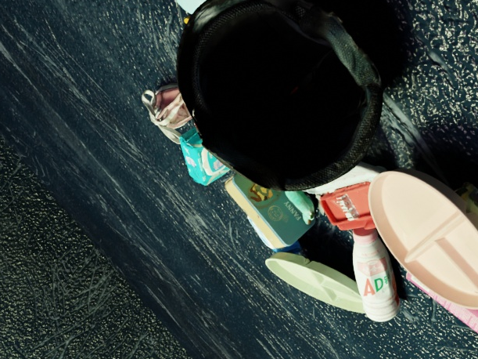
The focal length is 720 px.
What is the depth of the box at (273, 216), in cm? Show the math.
Opposite edges: (233, 172), (295, 242)
Real size ≈ 17.7 cm
Size in the image = √((295 - 233)² + (242 - 172)²) = 94 px
Depth = focal length × real size / size in the image = 720 × 17.7 / 94 = 135.6 cm
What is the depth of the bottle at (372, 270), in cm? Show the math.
Opposite edges: (365, 230), (383, 321)
Real size ≈ 16.2 cm
Size in the image = √((383 - 365)² + (321 - 230)²) = 93 px
Depth = focal length × real size / size in the image = 720 × 16.2 / 93 = 125.4 cm
